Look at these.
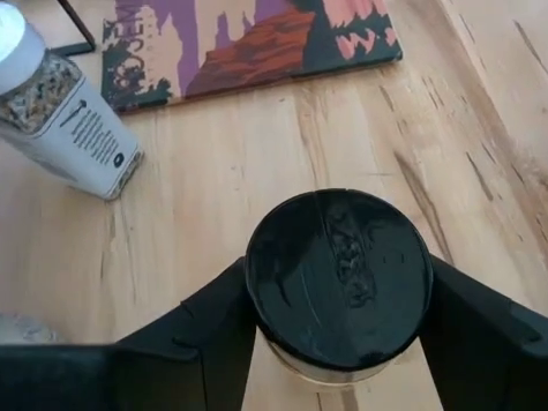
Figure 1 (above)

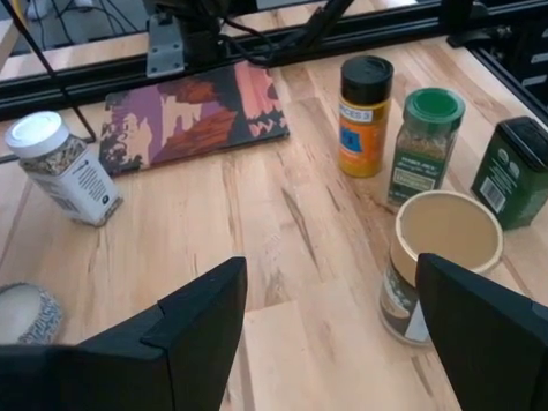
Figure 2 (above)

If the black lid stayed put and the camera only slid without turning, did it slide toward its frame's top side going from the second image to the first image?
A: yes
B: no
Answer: A
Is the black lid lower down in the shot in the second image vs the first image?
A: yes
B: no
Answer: B
